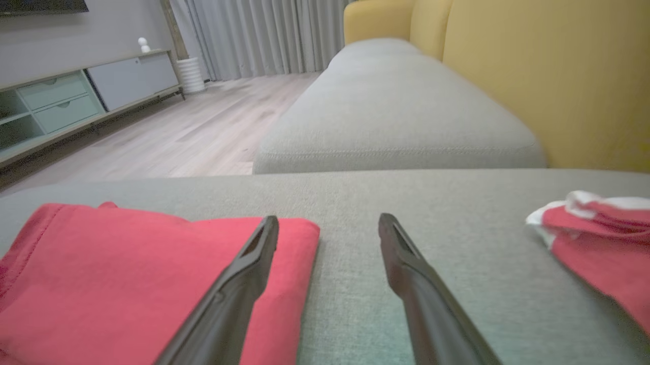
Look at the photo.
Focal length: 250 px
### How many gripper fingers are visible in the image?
Two gripper fingers

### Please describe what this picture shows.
The picture shows two dark gripper fingers over a grey sofa with yellow backrests, with red fabric lying on the seat to the left, red and white fabric to the right, and a low cabinet and grey curtains in the background.

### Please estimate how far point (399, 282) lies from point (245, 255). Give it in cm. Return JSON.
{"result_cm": 5.3}

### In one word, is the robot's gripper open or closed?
Open

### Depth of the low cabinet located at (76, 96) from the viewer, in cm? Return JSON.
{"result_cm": 162.8}

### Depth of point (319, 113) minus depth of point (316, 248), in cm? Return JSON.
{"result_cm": 37.6}

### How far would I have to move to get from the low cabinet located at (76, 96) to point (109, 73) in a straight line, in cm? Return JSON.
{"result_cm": 33.5}

